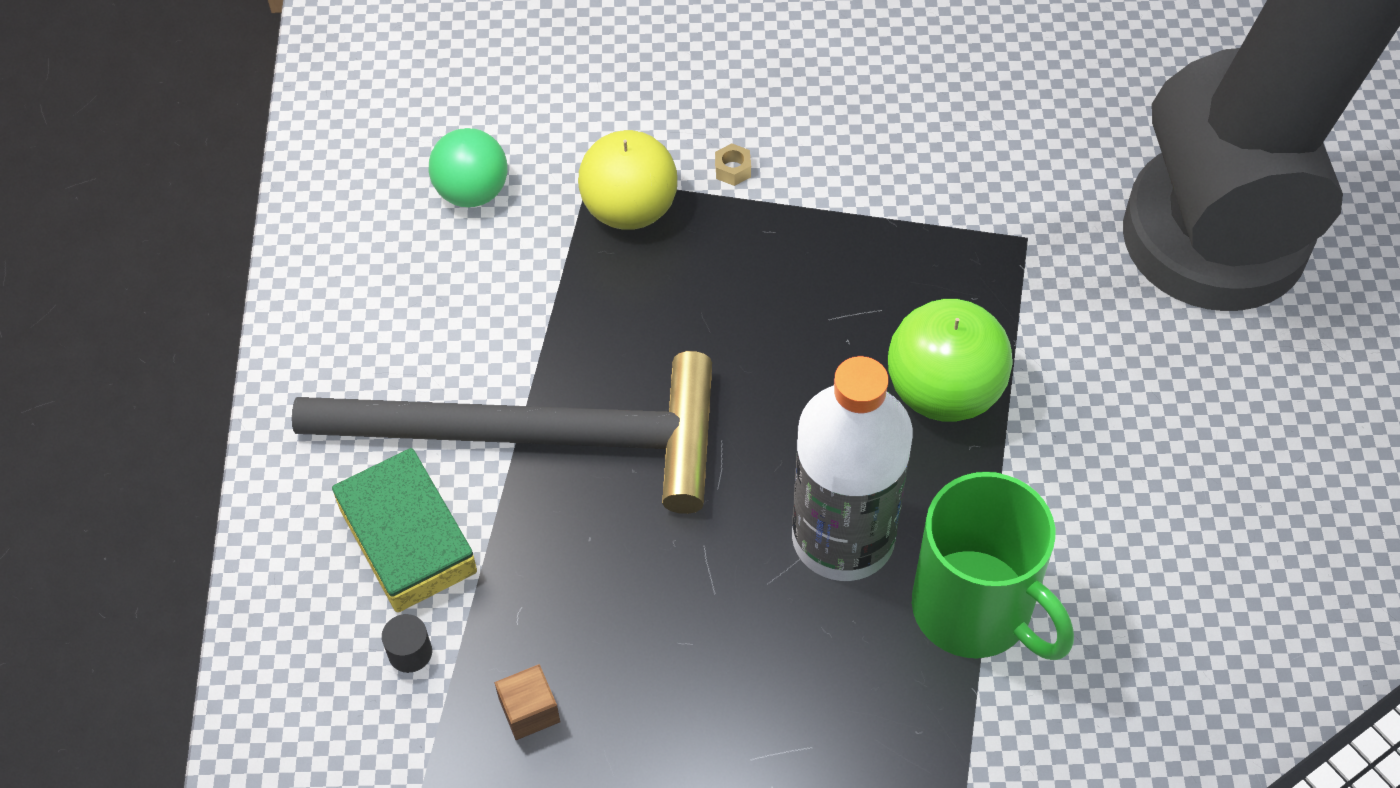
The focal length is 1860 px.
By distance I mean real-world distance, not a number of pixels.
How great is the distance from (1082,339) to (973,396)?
0.13 m

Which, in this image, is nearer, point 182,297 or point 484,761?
point 484,761

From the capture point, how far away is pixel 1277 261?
1.28 meters

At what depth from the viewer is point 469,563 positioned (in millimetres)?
1179

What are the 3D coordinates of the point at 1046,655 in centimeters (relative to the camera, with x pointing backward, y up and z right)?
(-112.3, -15.8, 20.9)

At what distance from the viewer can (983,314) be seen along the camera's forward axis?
1216mm

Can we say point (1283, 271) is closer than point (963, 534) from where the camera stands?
No

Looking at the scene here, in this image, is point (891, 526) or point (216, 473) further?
point (216, 473)

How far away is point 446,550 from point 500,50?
1.477 ft

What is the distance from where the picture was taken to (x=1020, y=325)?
129.4 centimetres

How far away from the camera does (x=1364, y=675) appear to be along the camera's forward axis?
3.778 feet

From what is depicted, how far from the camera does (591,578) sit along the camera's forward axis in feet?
3.91

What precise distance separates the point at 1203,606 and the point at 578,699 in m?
0.40

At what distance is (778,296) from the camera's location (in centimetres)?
130.9

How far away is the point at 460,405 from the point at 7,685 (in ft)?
3.32

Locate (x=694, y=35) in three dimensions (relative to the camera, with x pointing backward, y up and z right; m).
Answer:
(-1.442, 0.278, -0.004)

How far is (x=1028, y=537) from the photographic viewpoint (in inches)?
44.99
